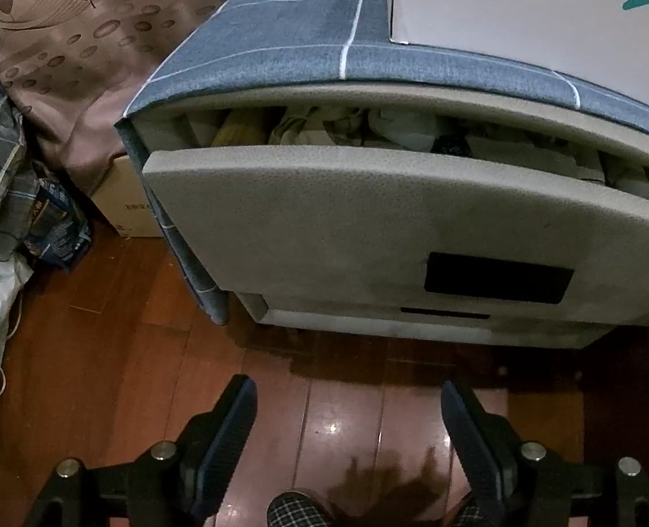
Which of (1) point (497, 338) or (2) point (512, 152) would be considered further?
(1) point (497, 338)

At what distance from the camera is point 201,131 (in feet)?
0.802

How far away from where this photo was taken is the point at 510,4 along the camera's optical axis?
0.142 metres

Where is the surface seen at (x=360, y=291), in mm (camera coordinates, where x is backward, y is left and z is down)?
(-278, -28, 22)

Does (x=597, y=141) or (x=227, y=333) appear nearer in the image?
(x=597, y=141)

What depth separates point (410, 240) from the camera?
0.208 meters

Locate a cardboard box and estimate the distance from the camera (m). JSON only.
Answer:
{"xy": [130, 199], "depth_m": 0.594}

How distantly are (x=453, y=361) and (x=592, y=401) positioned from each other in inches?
11.21

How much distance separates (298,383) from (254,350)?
0.311 ft

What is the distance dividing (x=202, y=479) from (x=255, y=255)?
0.196m

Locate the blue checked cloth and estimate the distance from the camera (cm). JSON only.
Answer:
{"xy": [296, 22], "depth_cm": 21.2}

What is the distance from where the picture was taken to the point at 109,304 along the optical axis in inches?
25.31

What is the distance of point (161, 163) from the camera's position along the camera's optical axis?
18.6 centimetres

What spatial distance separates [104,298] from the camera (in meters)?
0.651

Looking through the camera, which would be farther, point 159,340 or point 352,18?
point 159,340

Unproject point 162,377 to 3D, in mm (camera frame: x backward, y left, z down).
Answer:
(-565, 294, 199)

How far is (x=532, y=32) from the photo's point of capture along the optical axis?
6.01 inches

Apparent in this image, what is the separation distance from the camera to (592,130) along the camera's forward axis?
0.144m

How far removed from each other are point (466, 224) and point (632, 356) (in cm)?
45.7
